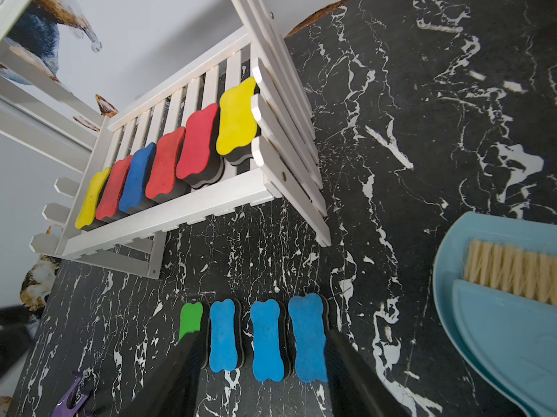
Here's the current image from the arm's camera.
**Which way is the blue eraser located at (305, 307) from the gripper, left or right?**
right

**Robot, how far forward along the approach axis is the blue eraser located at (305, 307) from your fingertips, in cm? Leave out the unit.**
11.1

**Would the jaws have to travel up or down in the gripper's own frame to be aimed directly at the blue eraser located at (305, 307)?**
down

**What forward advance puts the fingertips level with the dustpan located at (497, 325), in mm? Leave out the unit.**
57

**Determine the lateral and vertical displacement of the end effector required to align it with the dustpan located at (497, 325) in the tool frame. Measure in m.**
right by 0.169, down by 0.059

